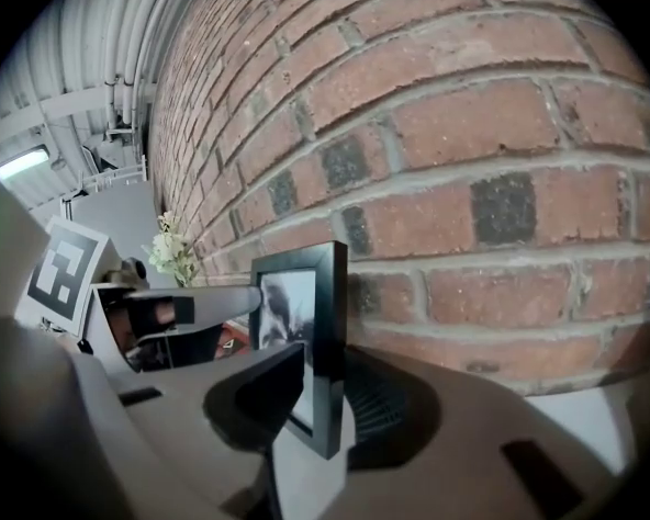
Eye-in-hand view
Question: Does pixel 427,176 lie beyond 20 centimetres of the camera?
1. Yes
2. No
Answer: 2

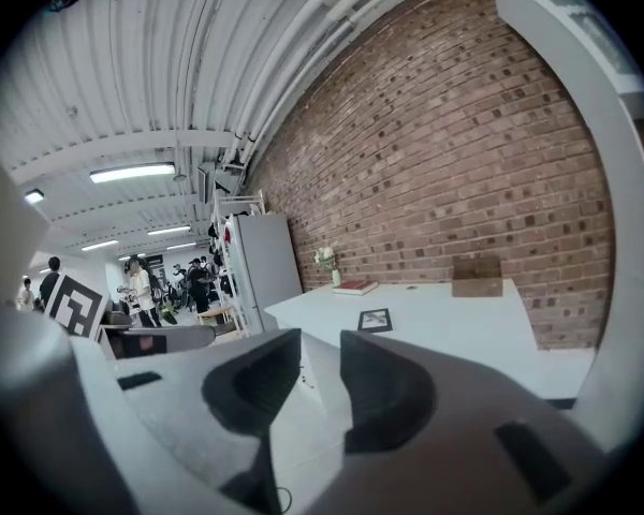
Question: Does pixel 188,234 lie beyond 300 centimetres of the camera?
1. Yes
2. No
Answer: 1

